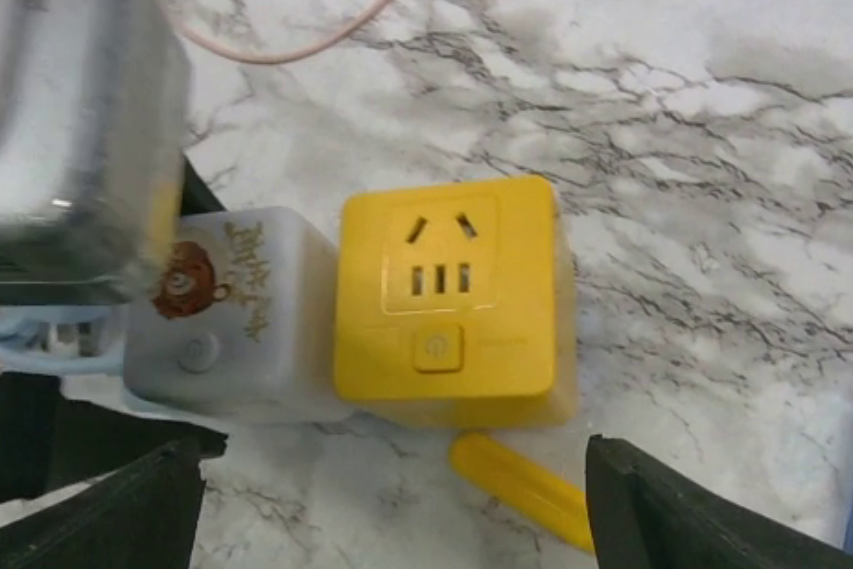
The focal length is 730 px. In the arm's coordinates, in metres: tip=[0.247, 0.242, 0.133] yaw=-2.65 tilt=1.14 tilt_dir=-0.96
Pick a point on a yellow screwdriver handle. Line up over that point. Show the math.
Yellow screwdriver handle: pixel (520, 488)
Going straight down, the gripper lands at: (491, 496)
Offset right in the image: about 0.010 m
Offset up in the image: about 0.002 m
Image right, in the arm's axes = (cos(yaw), sin(yaw)) = (cos(-2.65), sin(-2.65)) = (-0.882, -0.472)
Image up, in the arm's axes = (-sin(yaw), cos(yaw)) = (0.472, -0.882)
Move = offset right * image right + offset up * image up = 0.010 * (-0.882, -0.472) + 0.002 * (0.472, -0.882) = (-0.008, -0.006) m
Target = tip + move = (0.247, 0.242) + (-0.008, -0.006) = (0.239, 0.236) m
Distance to move = sqrt((-0.008)^2 + (-0.006)^2) = 0.010 m
Lined up to begin with (within 0.02 m)? 0.010 < 0.02, so yes
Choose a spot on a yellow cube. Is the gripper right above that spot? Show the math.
Yellow cube: pixel (452, 301)
Going straight down, the gripper lands at: (491, 496)
Offset right in the image: about 0.005 m (as if seen from straight overhead; perspective puts the point's pixel left of the landing spot)
Offset up in the image: about 0.044 m
Image right, in the arm's axes = (cos(yaw), sin(yaw)) = (cos(-2.65), sin(-2.65)) = (-0.882, -0.472)
Image up, in the arm's axes = (-sin(yaw), cos(yaw)) = (0.472, -0.882)
Move = offset right * image right + offset up * image up = 0.005 * (-0.882, -0.472) + 0.044 * (0.472, -0.882) = (0.016, -0.041) m
Target = tip + move = (0.247, 0.242) + (0.016, -0.041) = (0.263, 0.201) m
Distance to move = sqrt(0.016^2 + (-0.041)^2) = 0.044 m
Lined up (within 0.02 m)? 0.044 >= 0.02, so no
